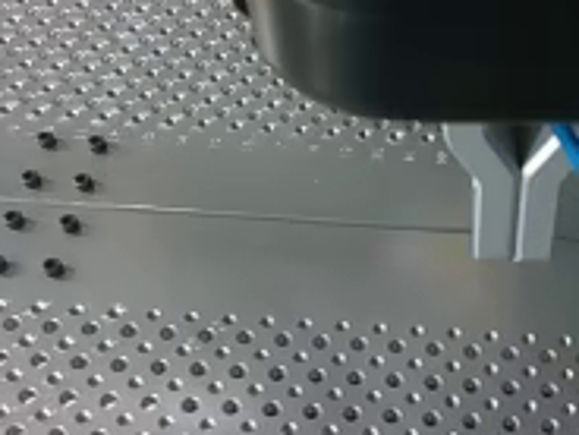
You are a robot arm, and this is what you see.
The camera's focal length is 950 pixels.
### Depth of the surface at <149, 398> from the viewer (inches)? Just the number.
19.6

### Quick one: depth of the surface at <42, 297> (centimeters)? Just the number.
53.6

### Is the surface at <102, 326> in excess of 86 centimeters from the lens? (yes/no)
No

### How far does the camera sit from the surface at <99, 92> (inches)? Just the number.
24.7

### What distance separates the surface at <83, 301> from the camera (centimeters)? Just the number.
53.2

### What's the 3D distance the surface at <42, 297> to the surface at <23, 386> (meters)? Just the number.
0.052

